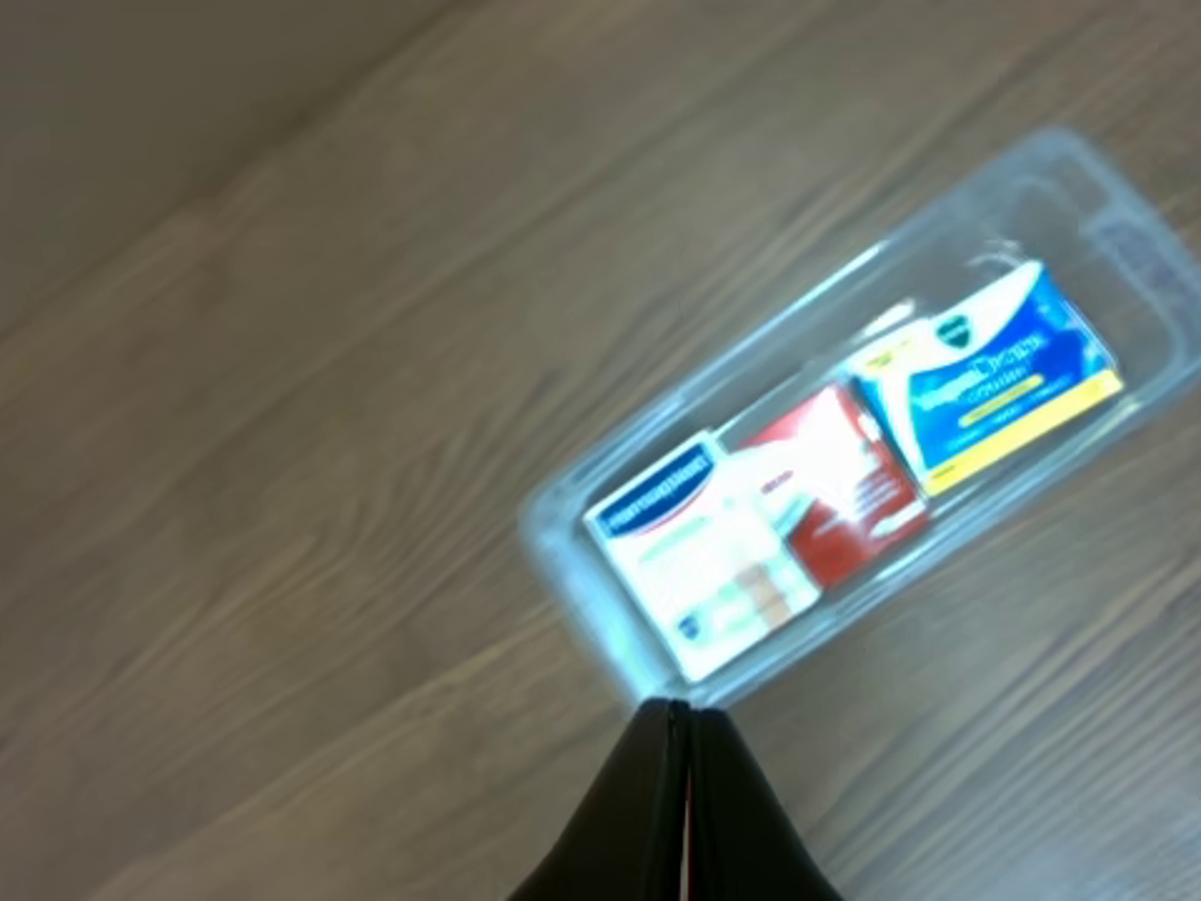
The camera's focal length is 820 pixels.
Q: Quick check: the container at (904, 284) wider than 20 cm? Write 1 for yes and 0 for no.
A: 0
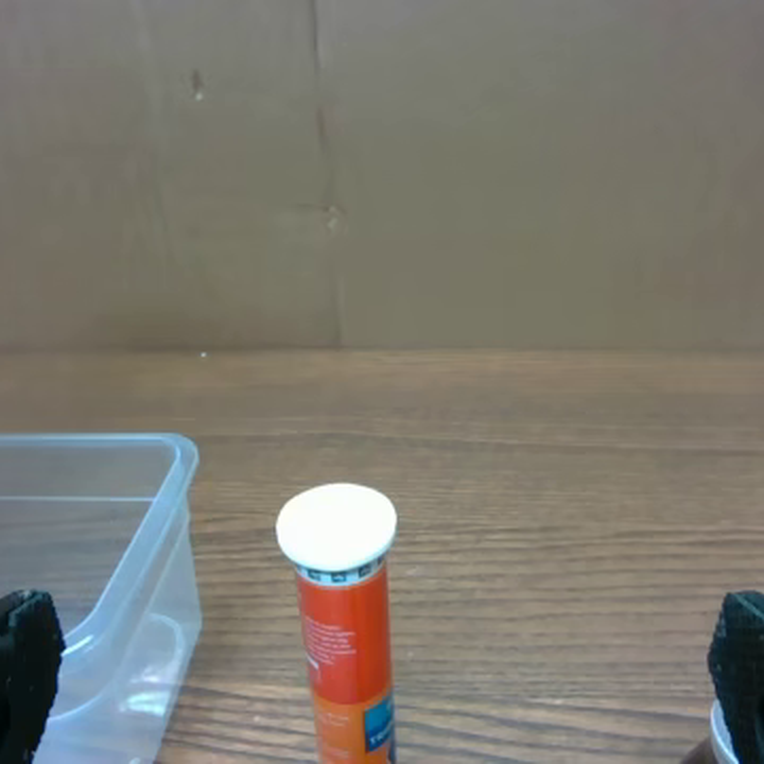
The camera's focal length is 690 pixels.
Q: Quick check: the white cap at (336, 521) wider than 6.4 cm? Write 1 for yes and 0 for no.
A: 0
